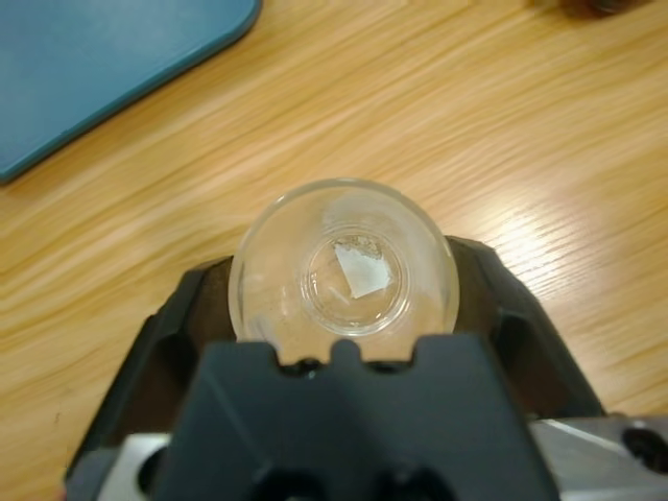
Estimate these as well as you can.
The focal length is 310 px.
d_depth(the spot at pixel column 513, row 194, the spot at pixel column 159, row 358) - 0.093 m
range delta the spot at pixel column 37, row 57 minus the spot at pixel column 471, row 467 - 0.149 m
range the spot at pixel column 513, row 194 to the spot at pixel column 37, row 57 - 0.307 m
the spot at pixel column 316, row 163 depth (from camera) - 0.178 m
